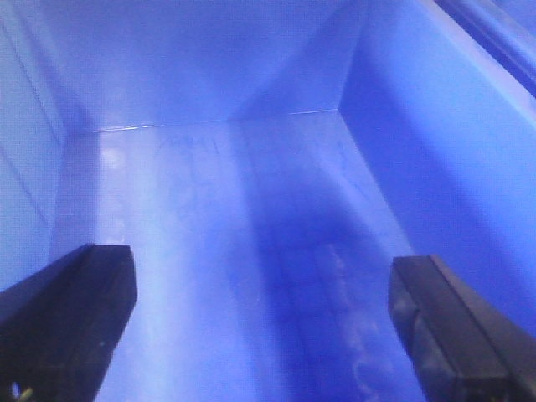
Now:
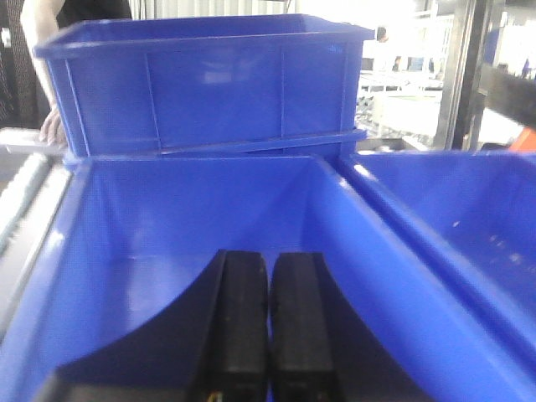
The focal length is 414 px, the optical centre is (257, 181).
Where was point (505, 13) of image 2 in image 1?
out of view
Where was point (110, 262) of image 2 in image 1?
[66, 138]
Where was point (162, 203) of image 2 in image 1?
[129, 48]
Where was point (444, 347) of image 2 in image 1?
out of view
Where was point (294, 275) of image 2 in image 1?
on the gripper
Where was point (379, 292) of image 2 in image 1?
[503, 218]
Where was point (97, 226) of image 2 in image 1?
[24, 90]
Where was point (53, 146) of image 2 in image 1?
out of view
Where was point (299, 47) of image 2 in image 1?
out of view
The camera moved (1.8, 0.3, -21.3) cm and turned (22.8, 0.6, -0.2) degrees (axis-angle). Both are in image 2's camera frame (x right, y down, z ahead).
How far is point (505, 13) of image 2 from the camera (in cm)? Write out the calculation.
Same point in image 1: out of view, so can't triangulate
Depth ≈ 100.1 cm
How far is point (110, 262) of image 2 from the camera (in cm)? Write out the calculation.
Same point in image 1: (66, 138)
Lens distortion: small
Without the rotation = (66, 138) rotated by (-22.8, -0.6, 0.2) degrees = (53, 306)
Disparity in x = 53 − 110 = -57 px
Pixels from centre = 53 − 257 = -204 px
Depth = (focal length × move right − pixels from centre × move ahead) / disparity = (414 × 1.8 − (-204) × (-21.3)) / (-57) = (745.2 − 4345.2) / (-57) = -3600 / (-57) = 63.2 cm
